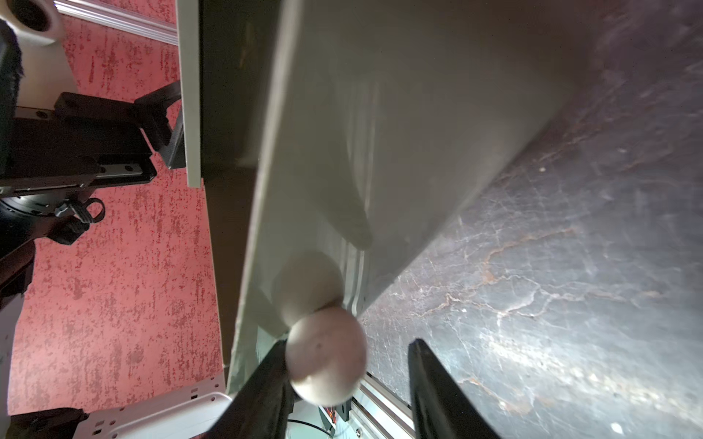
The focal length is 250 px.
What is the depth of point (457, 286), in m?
0.23
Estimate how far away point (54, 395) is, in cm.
51.5
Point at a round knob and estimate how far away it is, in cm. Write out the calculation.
Location: (326, 357)
Edges: (285, 356), (367, 356)
Span in pixels = 367 - 285 = 82 px
Actual span ≈ 2.8 cm
Distance = focal length × actual span / span in pixels = 250 × 2.8 / 82 = 8.5 cm
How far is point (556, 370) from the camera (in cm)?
16.5
